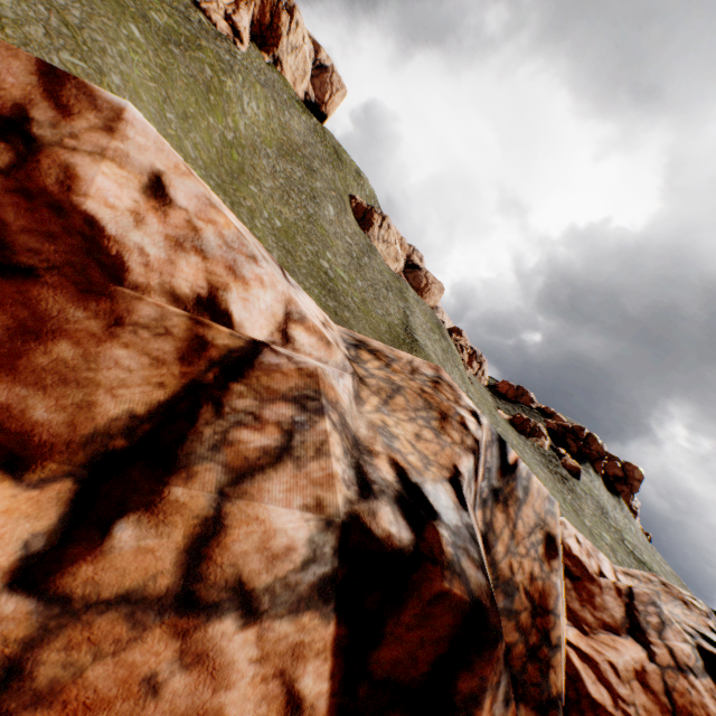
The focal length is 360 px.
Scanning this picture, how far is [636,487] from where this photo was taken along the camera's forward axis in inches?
2452

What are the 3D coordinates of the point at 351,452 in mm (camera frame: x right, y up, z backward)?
(-78, -1204, -4559)

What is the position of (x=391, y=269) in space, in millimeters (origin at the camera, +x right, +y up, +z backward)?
(5549, 14953, -60188)

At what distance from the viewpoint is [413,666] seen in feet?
12.4

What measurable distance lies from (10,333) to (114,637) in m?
2.60

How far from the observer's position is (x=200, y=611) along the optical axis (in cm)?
286

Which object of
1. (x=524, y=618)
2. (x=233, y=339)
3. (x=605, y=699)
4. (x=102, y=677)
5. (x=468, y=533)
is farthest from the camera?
(x=605, y=699)

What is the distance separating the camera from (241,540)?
3150mm

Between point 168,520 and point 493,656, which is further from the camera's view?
point 493,656

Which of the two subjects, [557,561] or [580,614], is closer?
[557,561]

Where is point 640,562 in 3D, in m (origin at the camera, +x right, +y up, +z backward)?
(33.76, -24.40, -42.78)

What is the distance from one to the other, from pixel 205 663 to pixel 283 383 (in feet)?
8.20

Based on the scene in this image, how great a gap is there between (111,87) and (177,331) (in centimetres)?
2020

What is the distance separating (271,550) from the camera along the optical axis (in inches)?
128

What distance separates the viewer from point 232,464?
3.51 m

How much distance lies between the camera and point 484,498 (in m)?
6.93

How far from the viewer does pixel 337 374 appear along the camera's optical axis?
16.3 feet

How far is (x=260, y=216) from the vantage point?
29.8 metres

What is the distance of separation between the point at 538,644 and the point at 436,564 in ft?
15.3

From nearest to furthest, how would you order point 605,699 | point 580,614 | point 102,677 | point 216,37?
point 102,677
point 605,699
point 580,614
point 216,37

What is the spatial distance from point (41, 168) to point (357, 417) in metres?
4.38

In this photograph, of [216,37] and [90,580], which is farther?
[216,37]

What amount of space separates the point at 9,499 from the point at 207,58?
4208 centimetres
